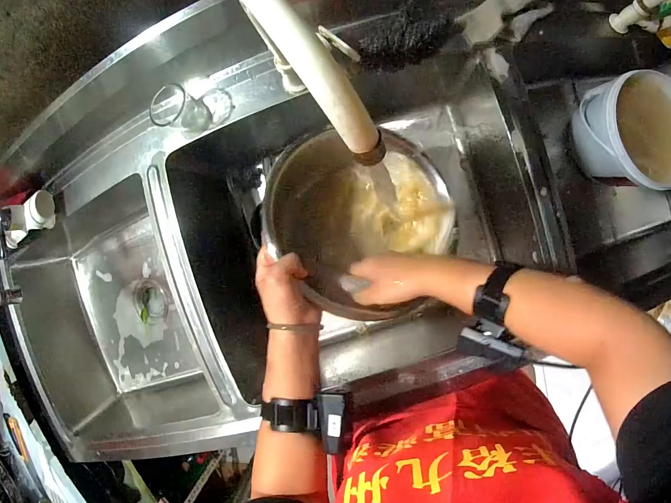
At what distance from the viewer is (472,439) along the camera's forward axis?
0.277m

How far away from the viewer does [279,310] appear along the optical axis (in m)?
0.377

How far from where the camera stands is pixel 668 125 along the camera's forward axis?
1.573 ft

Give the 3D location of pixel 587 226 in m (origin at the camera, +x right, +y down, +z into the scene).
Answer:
(0.562, -0.063, 0.685)

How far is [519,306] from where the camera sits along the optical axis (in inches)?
11.45

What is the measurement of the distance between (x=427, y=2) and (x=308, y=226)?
0.364 meters

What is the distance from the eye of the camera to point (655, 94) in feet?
1.588

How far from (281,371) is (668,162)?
0.798 metres

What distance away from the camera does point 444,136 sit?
706mm

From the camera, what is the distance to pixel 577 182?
2.235ft

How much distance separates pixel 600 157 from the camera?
1.796ft

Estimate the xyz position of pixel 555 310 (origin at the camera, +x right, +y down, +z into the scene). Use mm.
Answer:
(180, 49, 261)

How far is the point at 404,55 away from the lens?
44.2 cm

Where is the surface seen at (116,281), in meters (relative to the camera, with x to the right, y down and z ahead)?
(-0.587, 0.071, 0.836)

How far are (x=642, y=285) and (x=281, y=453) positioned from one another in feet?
1.911
